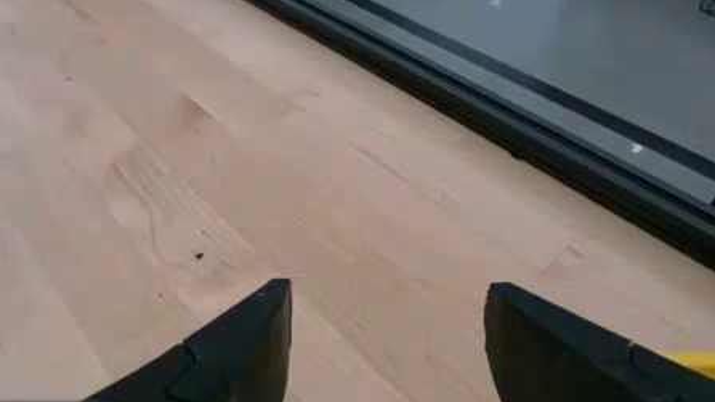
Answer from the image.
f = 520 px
Question: The spot at (10,385) closer than 35cm to the lens?
Answer: Yes

Question: What distance is there between the spot at (10,385) and the spot at (298,146)? Tell me briefly.
Answer: Estimated: 20.6cm.

Question: Which is nearer in depth, the spot at (688,279) or the spot at (8,218)? Tell me briefly.
Answer: The spot at (688,279) is closer.

Question: distance camera the spot at (391,114)
Tell me briefly.
Answer: Its depth is about 35.7cm.

Question: How far back from the lens is the spot at (101,45)? Tell me briefly.
Answer: Estimated at 43.3cm.

Question: Work out how far the spot at (391,114) is from the spot at (101,45). Tell me briefly.
Answer: Roughly 26.4cm in a straight line.

Question: Which one is more in the foreground, the spot at (298,146) or the spot at (593,44)? Tell me briefly.
Answer: The spot at (298,146) is the nearer one.

